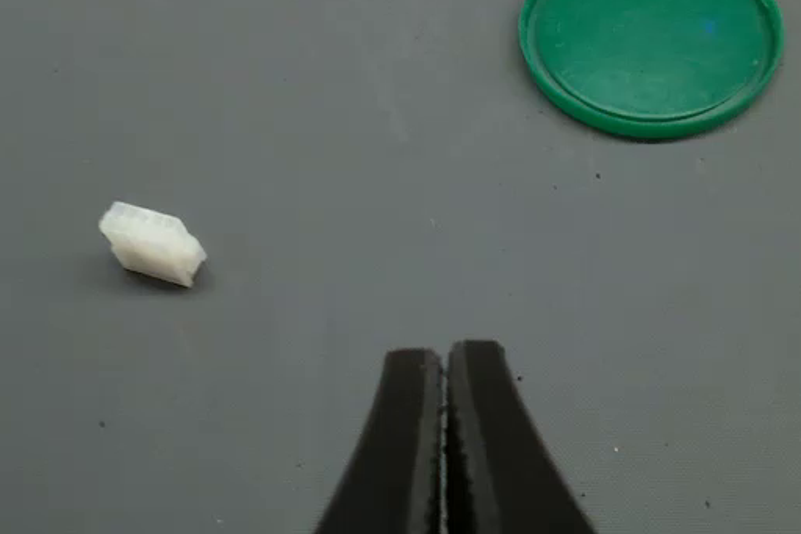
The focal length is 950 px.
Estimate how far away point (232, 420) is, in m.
0.272
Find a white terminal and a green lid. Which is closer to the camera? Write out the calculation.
White terminal: pixel (152, 243), depth ≈ 28.4 cm
Green lid: pixel (651, 33), depth ≈ 32.9 cm
Comparison: 28.4 < 32.9
Answer: white terminal
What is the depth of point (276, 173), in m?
0.319
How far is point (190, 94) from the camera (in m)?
0.345
